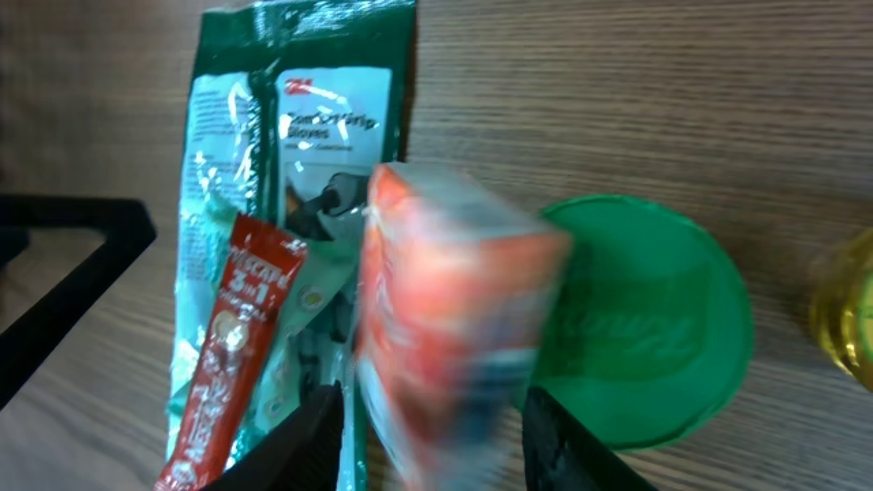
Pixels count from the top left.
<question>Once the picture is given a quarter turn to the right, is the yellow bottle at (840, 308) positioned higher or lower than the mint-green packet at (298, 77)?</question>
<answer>Lower.</answer>
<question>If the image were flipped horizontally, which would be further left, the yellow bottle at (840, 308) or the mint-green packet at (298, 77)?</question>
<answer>The yellow bottle.</answer>
